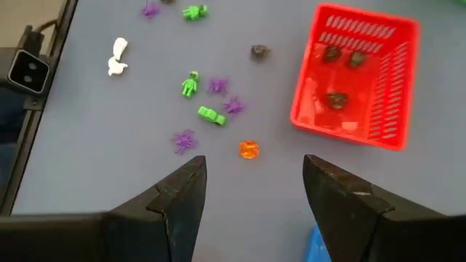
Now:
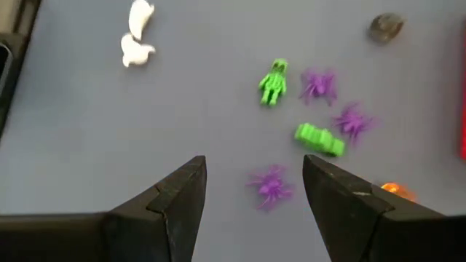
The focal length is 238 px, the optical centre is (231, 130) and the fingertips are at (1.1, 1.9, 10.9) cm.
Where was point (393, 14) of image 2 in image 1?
[262, 45]
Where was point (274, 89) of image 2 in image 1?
[189, 88]
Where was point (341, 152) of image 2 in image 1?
[223, 122]
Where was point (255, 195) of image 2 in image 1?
[173, 144]
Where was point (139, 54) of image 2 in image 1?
[118, 69]
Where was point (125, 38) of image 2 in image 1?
[111, 59]
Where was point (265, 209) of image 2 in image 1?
[180, 152]
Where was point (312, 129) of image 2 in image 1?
[205, 109]
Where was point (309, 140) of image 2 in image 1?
[203, 115]
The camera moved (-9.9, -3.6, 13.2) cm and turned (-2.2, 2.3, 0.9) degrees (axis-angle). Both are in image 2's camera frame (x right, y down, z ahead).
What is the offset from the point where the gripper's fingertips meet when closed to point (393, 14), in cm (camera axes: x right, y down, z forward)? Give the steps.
Match in image 1: (262, 45)
Lens distortion: small
Corrected for the turn = (262, 45) rotated by (2.2, -2.3, -0.9) degrees = (251, 35)
Parallax in x = 251 - 393 = -142 px
Pixels from centre = 251 - 231 = 20 px
Depth = (focal length × move right - pixels from centre × move ahead) / parallax = (238 × (-9.9) - 20 × 13.2) / (-142) = (-2356.2 - 264) / (-142) = -2620.2 / (-142) = 18.5 cm
Right of the camera ≈ 12.8 cm
Down from the camera ≈ -9.2 cm
Offset = (right, down, depth) - fingertips = (12.8, -9.2, 18.5) - (1.1, 1.9, 10.9) = (11.7, -11.1, 7.6) cm
Between the fingers? no
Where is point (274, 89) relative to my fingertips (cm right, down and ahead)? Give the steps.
Match in image 1: (189, 88)
Lens distortion: small
Corrected for the turn = (189, 88) rotated by (2.2, -2.3, -0.9) degrees = (178, 79)
Parallax in x = 178 - 274 = -96 px
Pixels from centre = 178 - 231 = -53 px
Depth = (focal length × move right - pixels from centre × move ahead) / parallax = (238 × (-9.9) - (-53) × 13.2) / (-96) = (-2356.2 - (-699.6)) / (-96) = -1656.6 / (-96) = 17.3 cm
Right of the camera = (x - centre x) × depth / focal length = (274 - 231) × 17.3 / 238 = 3.1 cm
Down from the camera = (y - centre y) × depth / focal length = (89 - 130) × 17.3 / 238 = -3.0 cm
Offset = (right, down, depth) - fingertips = (3.1, -3.0, 17.3) - (1.1, 1.9, 10.9) = (2.0, -4.9, 6.4) cm
Between the fingers? no
